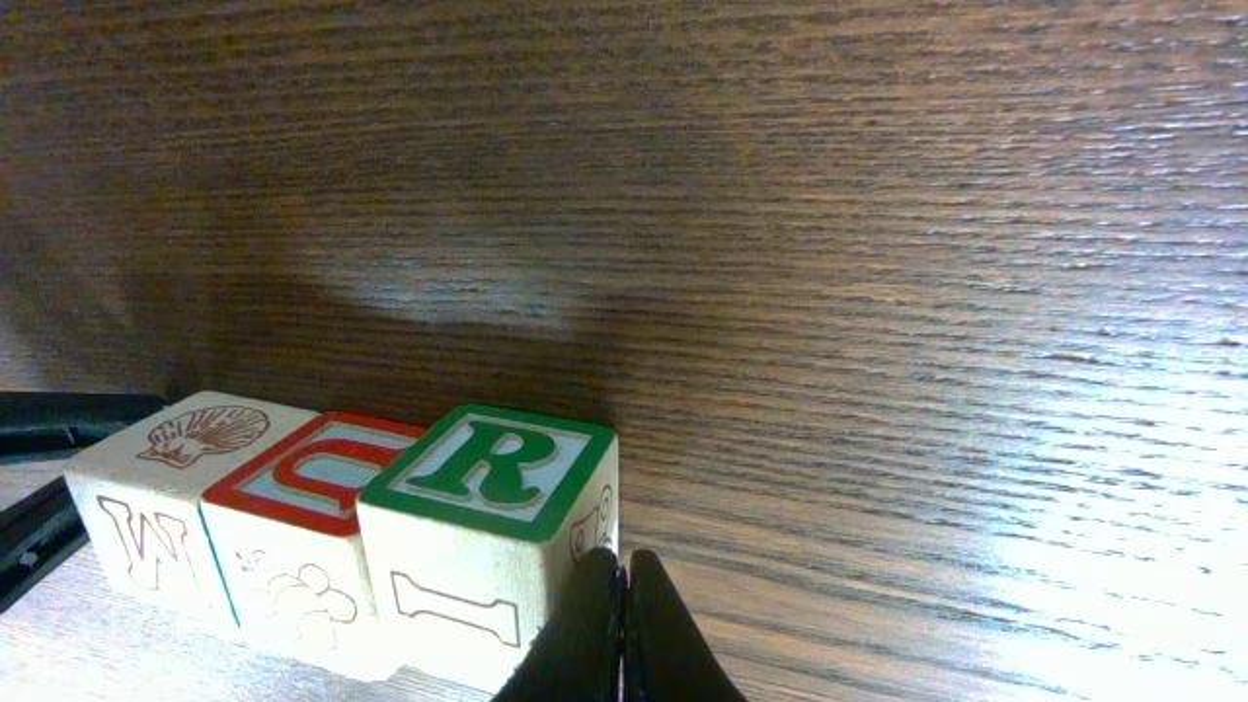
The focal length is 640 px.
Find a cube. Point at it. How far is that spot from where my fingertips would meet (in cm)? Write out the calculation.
Where the fingertips would meet: pixel (617, 581), depth: about 9.5 cm
Cube: pixel (492, 504), depth: about 8.7 cm
Forward = object depth - fingertip depth = 8.7 - 9.5 = -0.8 cm
Right of the fingertips: about -1.7 cm
Down from the fingertips: about -1.4 cm
Total distance = sqrt(forward^2 + right^2 + down^2) = sqrt((-0.8)^2 + (-1.7)^2 + (-1.4)^2) = 2.3 cm
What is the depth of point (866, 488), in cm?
9.5
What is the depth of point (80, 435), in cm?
12.4
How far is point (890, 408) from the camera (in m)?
0.089
